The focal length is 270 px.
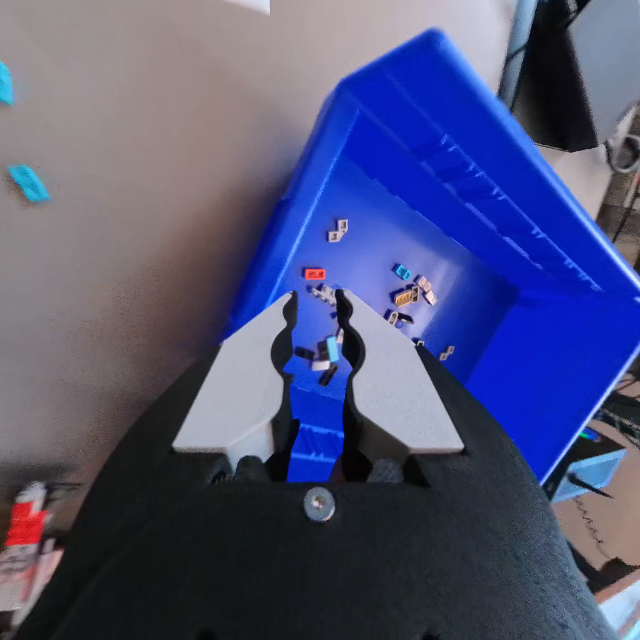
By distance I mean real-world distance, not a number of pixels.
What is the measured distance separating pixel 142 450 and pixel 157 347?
0.157 metres

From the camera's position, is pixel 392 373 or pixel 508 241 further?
pixel 508 241

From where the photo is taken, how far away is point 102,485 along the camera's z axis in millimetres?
56

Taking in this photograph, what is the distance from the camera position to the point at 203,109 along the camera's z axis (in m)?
0.163

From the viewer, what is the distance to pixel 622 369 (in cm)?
21.6

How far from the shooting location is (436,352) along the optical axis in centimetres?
28.5

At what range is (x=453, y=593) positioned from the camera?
41mm

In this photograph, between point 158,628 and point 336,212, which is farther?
point 336,212

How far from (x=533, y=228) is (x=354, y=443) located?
0.620 ft

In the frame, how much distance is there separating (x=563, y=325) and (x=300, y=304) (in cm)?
25.1

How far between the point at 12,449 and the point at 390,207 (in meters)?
0.329

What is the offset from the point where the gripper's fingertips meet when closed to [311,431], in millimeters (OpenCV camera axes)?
(-5, 97, 47)

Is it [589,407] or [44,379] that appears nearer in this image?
[44,379]

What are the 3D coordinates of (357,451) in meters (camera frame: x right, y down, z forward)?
(0.017, 0.060, 0.123)

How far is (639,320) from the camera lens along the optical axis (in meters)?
0.214

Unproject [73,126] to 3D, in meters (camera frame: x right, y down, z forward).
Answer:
(-0.136, -0.107, 0.148)

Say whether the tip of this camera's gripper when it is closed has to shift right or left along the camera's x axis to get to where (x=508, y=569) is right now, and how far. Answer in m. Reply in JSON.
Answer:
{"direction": "right", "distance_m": 0.032}

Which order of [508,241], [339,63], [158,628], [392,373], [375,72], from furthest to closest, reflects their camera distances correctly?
[508,241], [339,63], [375,72], [392,373], [158,628]

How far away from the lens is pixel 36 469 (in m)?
0.198

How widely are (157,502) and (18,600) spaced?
27.3 centimetres

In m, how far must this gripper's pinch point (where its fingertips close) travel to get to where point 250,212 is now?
0.085

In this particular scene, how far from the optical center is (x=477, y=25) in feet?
0.647

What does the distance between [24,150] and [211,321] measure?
13.4 centimetres

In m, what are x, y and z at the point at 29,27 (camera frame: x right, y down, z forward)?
(-0.143, -0.144, 0.132)

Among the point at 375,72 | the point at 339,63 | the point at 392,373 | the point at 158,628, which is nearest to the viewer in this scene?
the point at 158,628

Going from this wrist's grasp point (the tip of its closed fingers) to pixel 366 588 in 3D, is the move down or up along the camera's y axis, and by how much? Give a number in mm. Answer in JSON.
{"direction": "down", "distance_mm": 56}

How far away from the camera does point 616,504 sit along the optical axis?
1.707 meters
